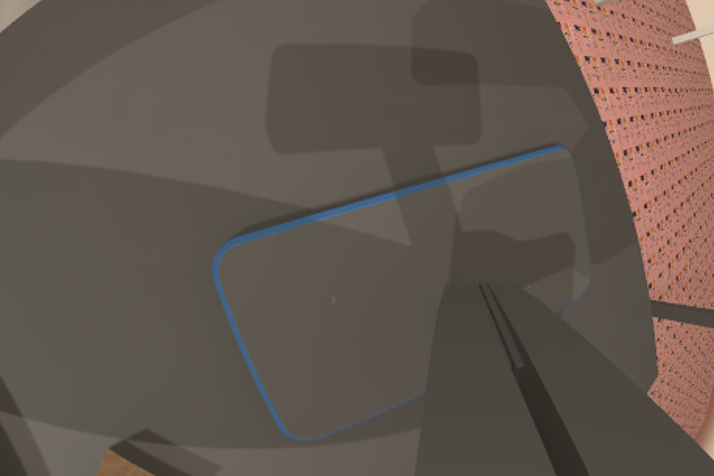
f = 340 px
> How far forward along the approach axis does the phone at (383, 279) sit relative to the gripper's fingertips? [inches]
0.4 in.
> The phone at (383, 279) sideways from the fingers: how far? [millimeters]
Left: 27 mm.
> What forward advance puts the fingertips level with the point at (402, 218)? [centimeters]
1.8 cm.
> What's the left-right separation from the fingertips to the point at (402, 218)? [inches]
Left: 0.8 in.
